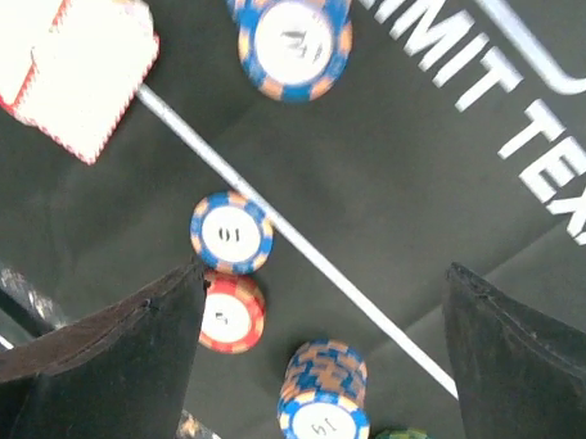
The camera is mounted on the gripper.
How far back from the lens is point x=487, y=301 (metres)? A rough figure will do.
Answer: 0.11
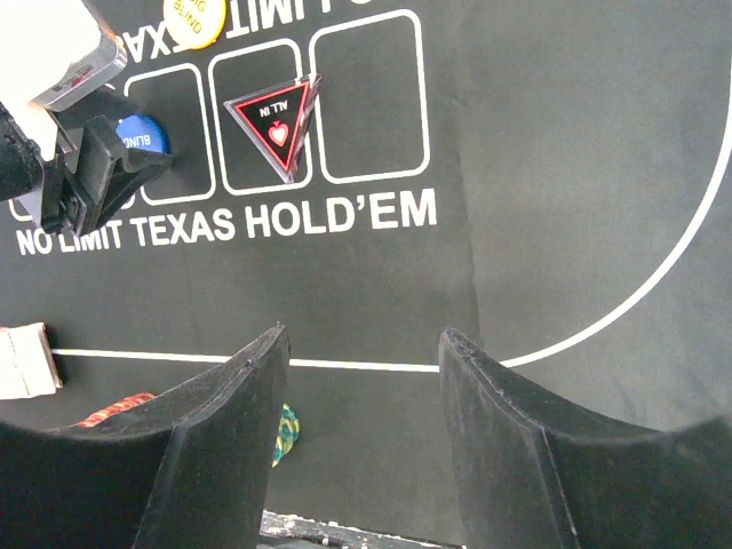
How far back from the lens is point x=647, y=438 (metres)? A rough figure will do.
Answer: 0.04
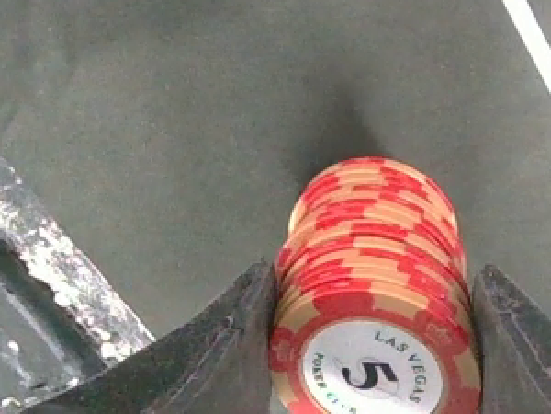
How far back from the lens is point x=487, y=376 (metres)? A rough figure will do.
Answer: 0.12
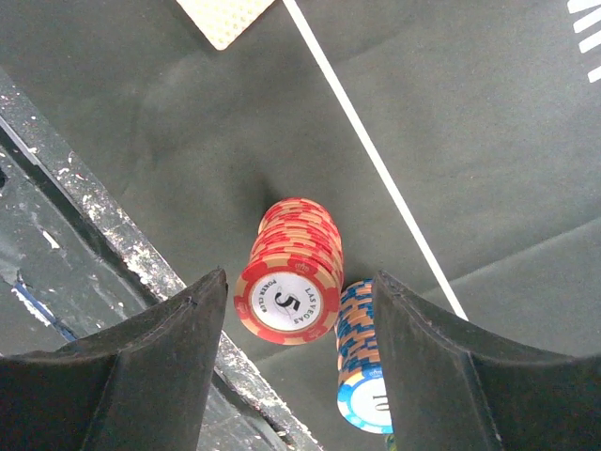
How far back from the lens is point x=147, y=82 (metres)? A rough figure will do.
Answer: 0.17
